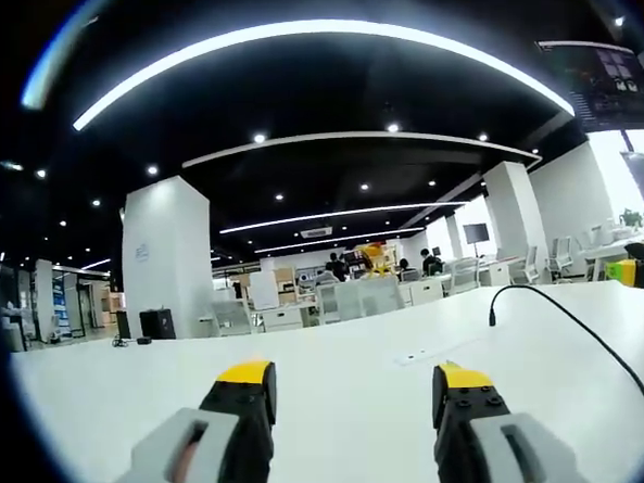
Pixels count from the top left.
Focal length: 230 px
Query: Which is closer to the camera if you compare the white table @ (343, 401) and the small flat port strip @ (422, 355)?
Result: the white table
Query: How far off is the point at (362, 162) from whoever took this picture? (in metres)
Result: approximately 3.776 m
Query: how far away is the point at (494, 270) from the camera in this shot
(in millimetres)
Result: approximately 2313 mm
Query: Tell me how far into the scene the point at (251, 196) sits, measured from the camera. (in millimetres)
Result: approximately 4404 mm
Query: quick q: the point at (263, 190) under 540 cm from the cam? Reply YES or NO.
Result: YES
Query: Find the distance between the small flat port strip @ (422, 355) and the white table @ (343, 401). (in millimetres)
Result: approximately 200 mm
